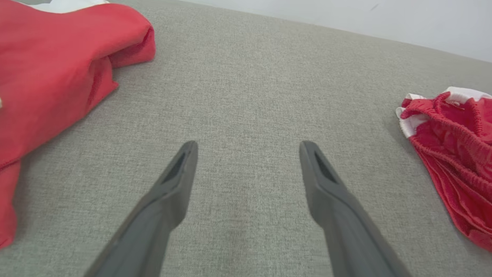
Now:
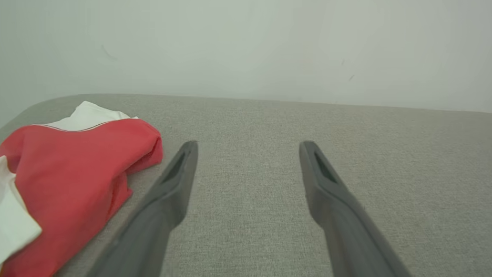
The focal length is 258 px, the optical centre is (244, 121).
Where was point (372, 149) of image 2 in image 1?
[389, 79]
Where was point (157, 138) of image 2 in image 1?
[150, 29]
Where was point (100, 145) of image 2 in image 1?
[80, 26]
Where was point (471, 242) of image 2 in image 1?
hidden
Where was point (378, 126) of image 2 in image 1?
[397, 57]
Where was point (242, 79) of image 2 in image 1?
out of view
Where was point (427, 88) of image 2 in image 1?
[448, 33]
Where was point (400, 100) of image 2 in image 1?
[418, 42]
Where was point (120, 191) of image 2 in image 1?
[103, 80]
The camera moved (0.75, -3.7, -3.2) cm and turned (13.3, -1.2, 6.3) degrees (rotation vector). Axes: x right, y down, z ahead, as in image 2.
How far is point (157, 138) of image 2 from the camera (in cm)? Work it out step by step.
Same point in image 1: (150, 29)
Lens distortion: small
Without the rotation = (150, 29) rotated by (-13.3, 1.2, -6.3) degrees = (155, 102)
Shift in y = 102 − 138 = -36 px
Pixels from centre = 102 − 121 = -19 px
Depth = (focal length × move down − pixels from centre × move ahead) / shift = (258 × (-3.7) − (-19) × (-3.2)) / (-36) = (-954.6 − 60.8) / (-36) = -1015.4 / (-36) = 28.2 cm
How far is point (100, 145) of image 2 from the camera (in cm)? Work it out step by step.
Same point in image 1: (80, 26)
Lens distortion: small
Without the rotation = (80, 26) rotated by (-13.3, 1.2, -6.3) degrees = (89, 107)
Shift in y = 107 − 145 = -38 px
Pixels from centre = 107 − 121 = -14 px
Depth = (focal length × move down − pixels from centre × move ahead) / shift = (258 × (-3.7) − (-14) × (-3.2)) / (-38) = (-954.6 − 44.8) / (-38) = -999.4 / (-38) = 26.3 cm
